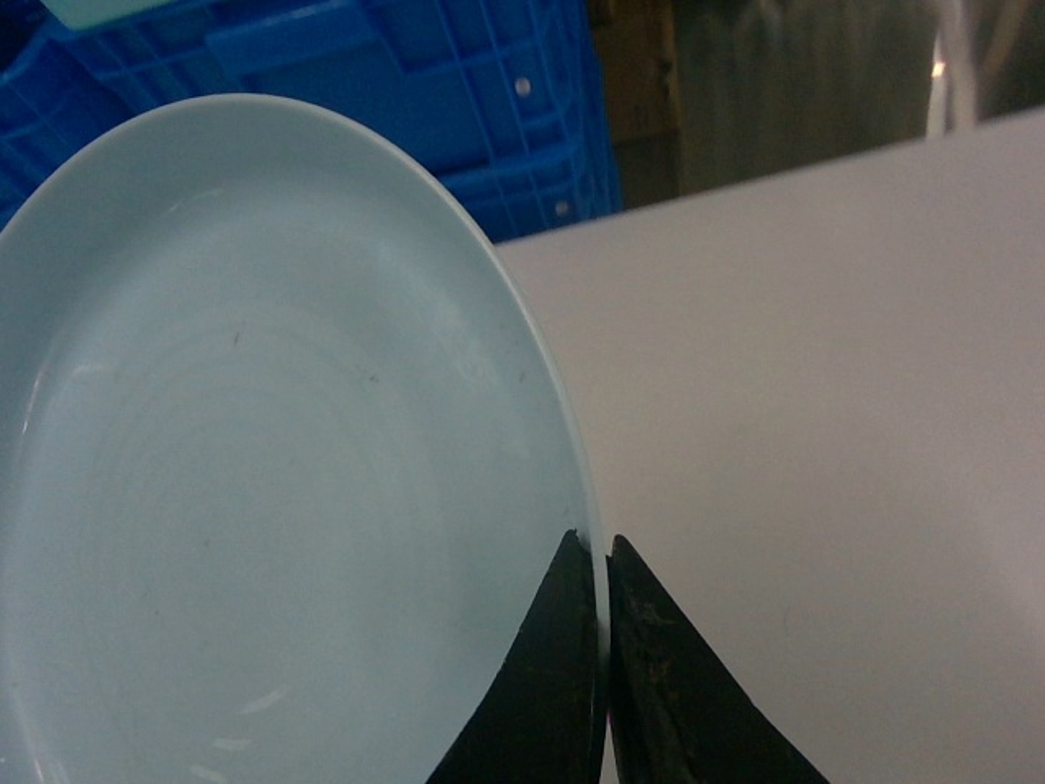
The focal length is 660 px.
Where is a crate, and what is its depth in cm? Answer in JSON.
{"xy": [469, 82], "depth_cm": 43.6}
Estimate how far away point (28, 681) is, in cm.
15.4
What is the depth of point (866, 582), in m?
0.312
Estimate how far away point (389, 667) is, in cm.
12.0
